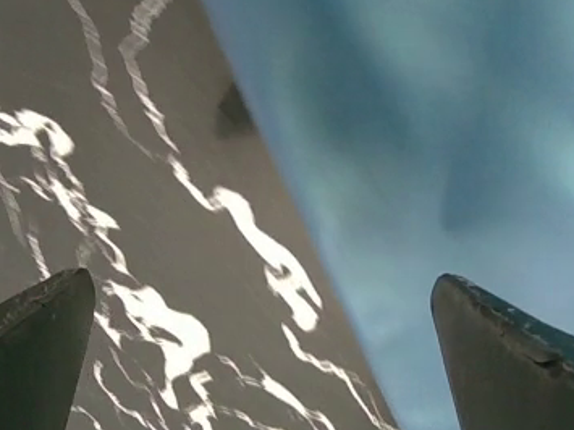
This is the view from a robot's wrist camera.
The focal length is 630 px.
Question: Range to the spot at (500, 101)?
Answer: 15.0 cm

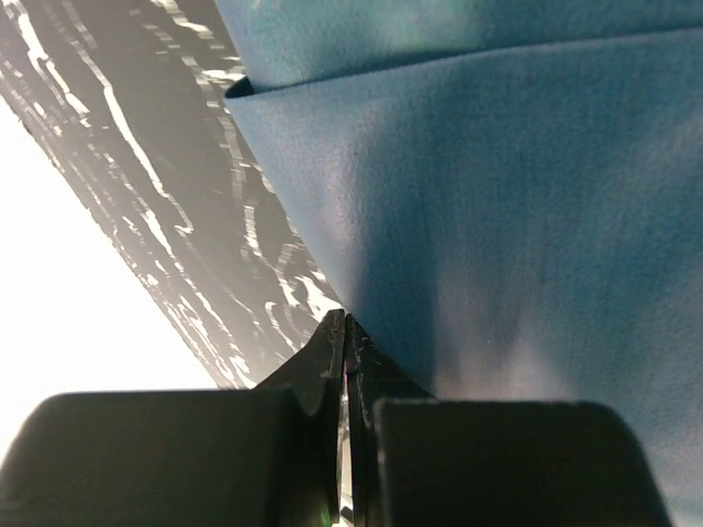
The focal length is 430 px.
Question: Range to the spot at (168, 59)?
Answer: 11.9 cm

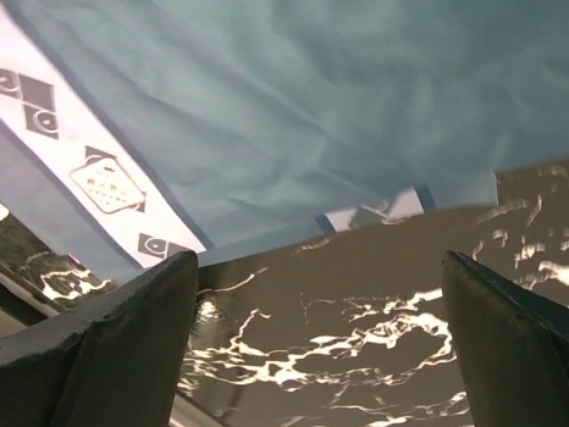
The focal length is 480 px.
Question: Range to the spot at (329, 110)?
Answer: 19.1 cm

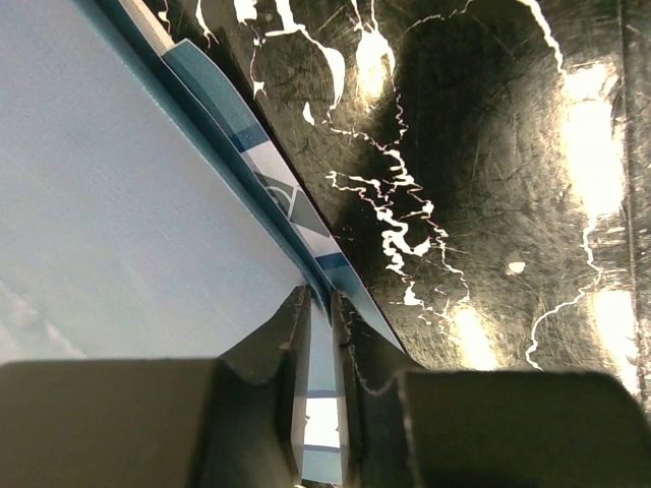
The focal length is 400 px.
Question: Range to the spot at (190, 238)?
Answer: 15.9 cm

